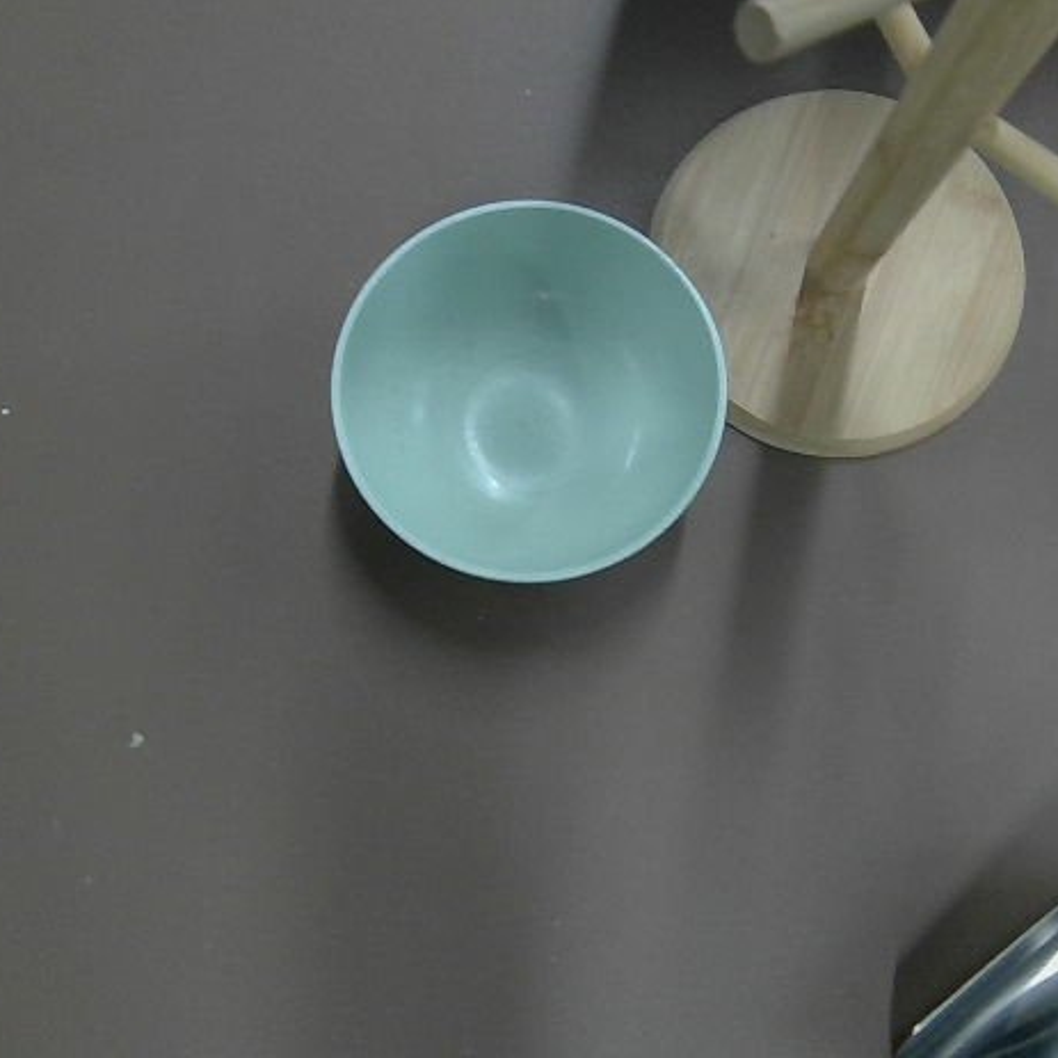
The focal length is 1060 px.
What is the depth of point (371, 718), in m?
0.398
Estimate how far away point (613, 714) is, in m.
0.400
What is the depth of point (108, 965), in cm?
38.2
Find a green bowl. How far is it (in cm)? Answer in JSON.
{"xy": [529, 359], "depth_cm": 40.6}
